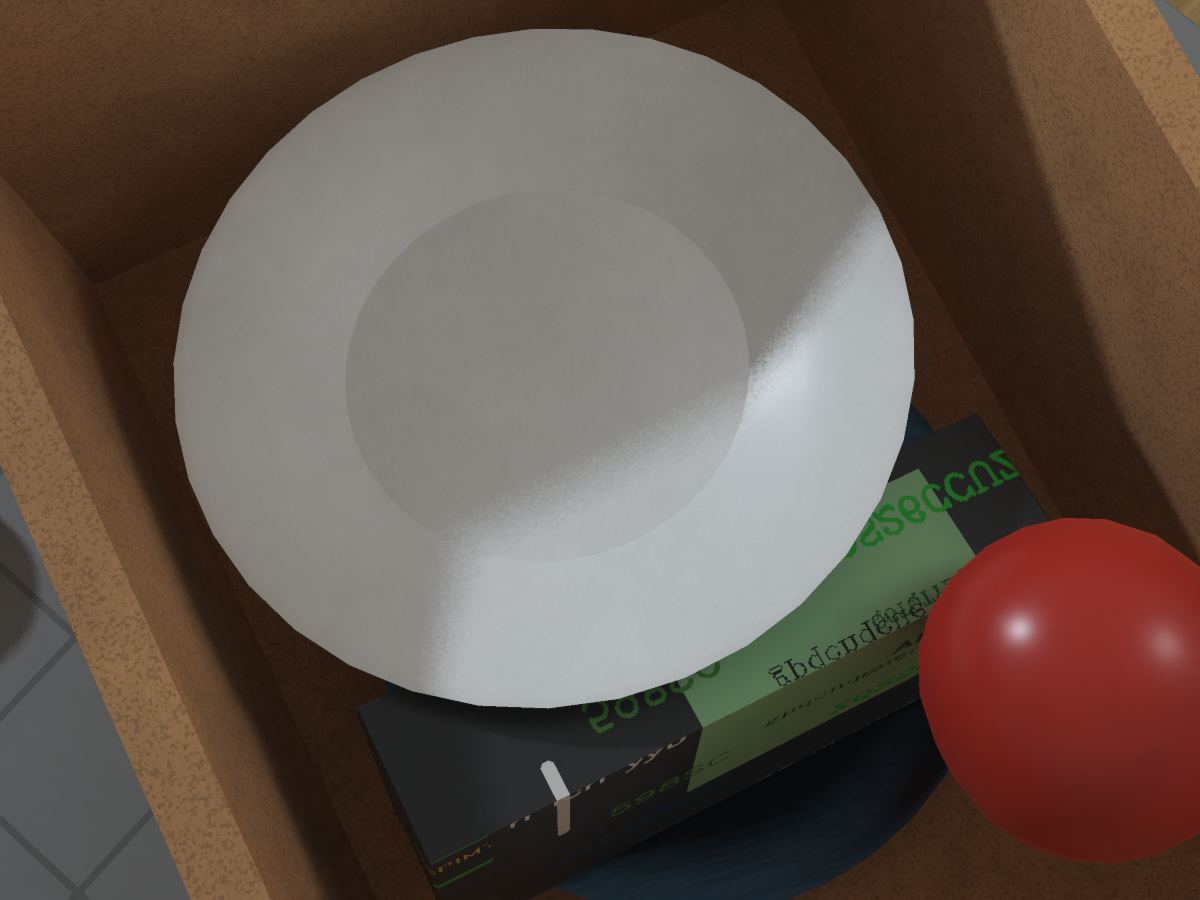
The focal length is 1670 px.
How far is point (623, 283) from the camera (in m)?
0.422
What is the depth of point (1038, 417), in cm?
48.9
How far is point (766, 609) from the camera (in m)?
0.374
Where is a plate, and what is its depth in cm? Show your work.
Pixel: (544, 368)
Edge pixels: (174, 368), (913, 368)
Span in the image = 913 − 174 = 739 px
True span ≈ 17.7 cm
Distance from the camera = focal length × true span ÷ span in the image = 1670 × 17.7 ÷ 739 = 40.0 cm
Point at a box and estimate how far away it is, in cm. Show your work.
Pixel: (704, 727)
Edge pixels: (401, 823), (1046, 515)
Span in the image = √((1046 − 401)² + (823 − 515)²) = 715 px
True span ≈ 16.7 cm
Distance from the camera = focal length × true span ÷ span in the image = 1670 × 16.7 ÷ 715 = 39.0 cm
